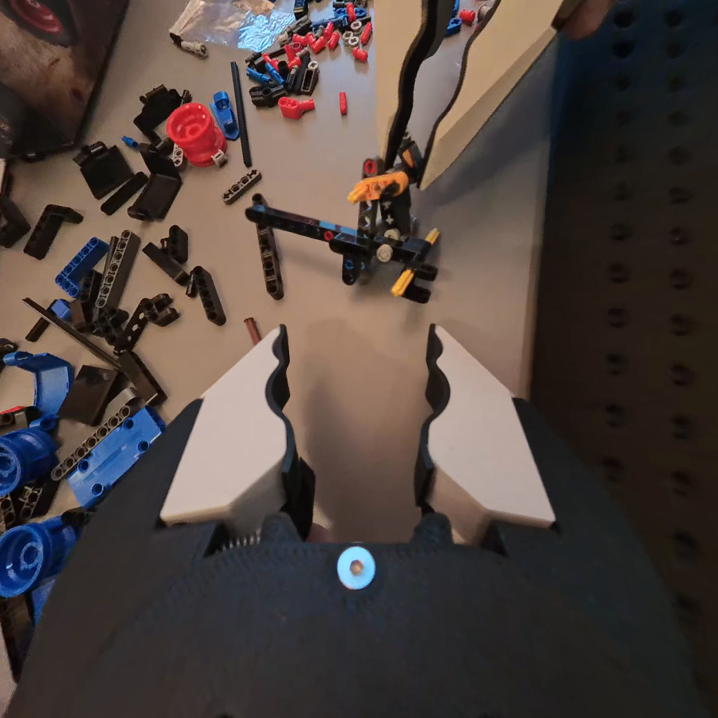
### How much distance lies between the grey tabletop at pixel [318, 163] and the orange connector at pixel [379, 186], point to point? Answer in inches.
Looks like 3.7 inches.

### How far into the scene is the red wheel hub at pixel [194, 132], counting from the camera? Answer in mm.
It's 201 millimeters away.

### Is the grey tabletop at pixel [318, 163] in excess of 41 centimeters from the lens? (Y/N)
N

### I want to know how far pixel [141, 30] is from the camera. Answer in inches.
I'd say 10.0 inches.

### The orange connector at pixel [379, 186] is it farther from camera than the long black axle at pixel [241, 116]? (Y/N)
N

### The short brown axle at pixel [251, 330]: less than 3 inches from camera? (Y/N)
N

